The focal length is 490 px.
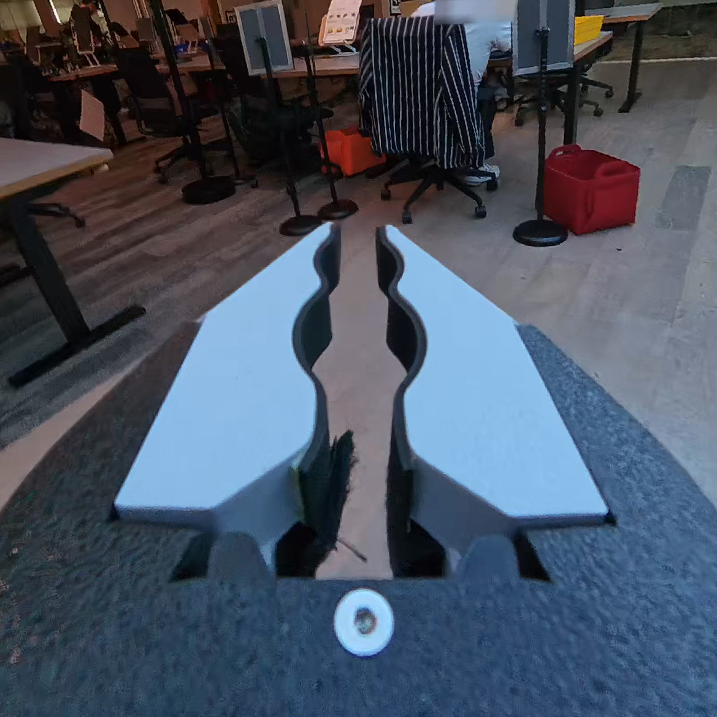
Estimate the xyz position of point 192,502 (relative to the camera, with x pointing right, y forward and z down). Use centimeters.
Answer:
(-2.2, 6.8, 1.8)

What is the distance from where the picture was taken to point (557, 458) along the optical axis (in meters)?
0.07

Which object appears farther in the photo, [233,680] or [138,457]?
[138,457]

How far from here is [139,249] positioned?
110.80 inches

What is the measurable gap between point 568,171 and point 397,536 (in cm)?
213.2

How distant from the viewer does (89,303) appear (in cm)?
236.0

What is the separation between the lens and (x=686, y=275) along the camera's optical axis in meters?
1.90

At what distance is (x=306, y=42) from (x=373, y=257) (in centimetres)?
125.9

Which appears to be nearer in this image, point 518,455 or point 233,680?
point 233,680

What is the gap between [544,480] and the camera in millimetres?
71

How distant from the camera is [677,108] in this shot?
143.37 inches

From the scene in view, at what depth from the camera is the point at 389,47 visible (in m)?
2.04

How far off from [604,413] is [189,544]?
0.206 feet

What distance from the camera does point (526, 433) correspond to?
77 mm

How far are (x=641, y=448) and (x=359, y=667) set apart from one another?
0.05m

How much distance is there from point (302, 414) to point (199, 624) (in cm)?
3.1

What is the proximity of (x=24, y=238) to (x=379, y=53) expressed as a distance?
5.436ft

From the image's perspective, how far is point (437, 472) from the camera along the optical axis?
0.237ft

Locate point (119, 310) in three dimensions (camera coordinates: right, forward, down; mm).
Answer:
(-1097, 2257, -240)

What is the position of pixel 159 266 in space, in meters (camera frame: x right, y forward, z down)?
(-1.058, 2.575, -0.509)
